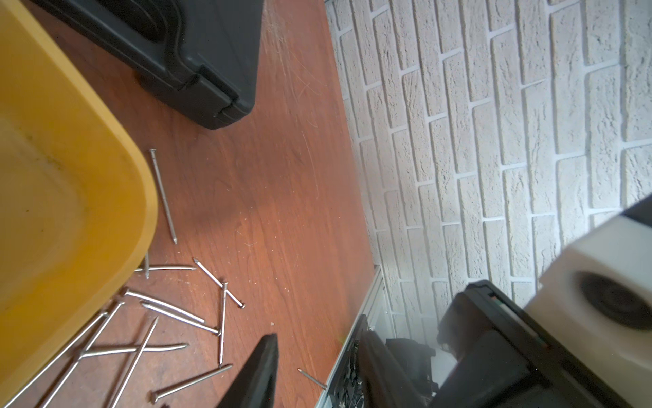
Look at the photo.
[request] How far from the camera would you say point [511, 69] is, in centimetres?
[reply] It's roughly 46.9 cm from the lens.
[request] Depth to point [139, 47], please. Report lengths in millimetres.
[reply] I'd say 147 mm.
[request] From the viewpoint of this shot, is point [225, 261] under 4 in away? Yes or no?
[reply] No
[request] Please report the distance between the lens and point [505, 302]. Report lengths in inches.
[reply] It's about 4.9 in away.
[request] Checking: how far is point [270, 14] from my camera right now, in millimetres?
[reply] Looks like 354 mm.
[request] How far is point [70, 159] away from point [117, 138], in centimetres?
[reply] 4.3 cm
